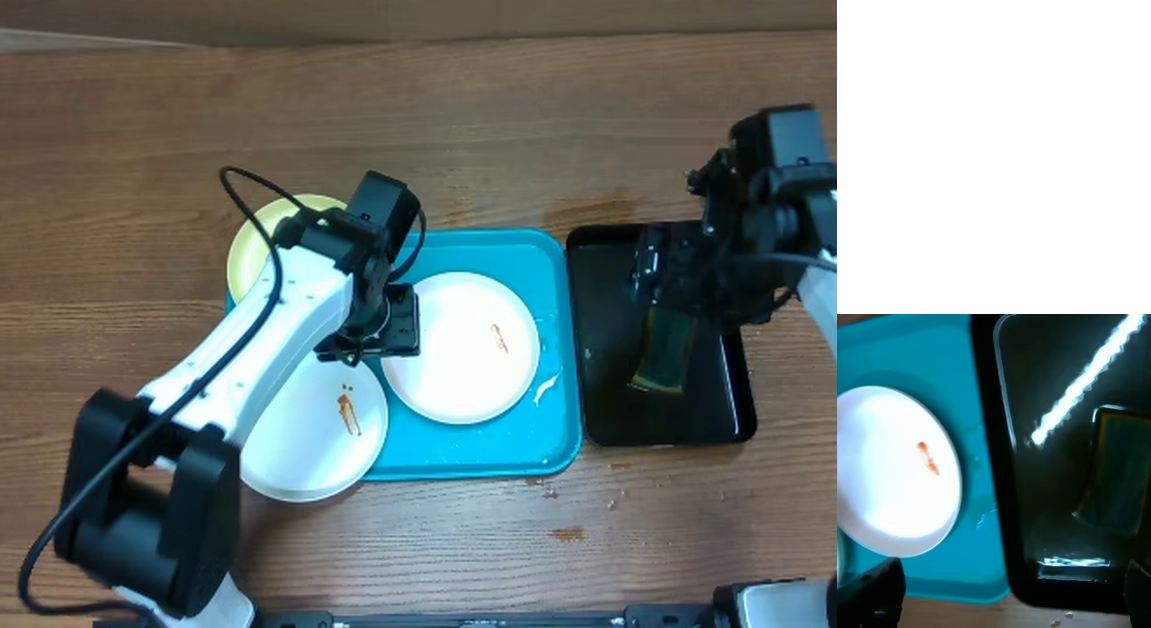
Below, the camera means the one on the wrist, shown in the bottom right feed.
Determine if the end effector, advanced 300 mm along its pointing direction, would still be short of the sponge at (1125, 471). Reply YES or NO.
NO
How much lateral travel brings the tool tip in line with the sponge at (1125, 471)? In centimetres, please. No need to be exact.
Right: 10 cm
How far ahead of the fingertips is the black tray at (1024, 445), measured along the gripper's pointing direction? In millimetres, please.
179 mm
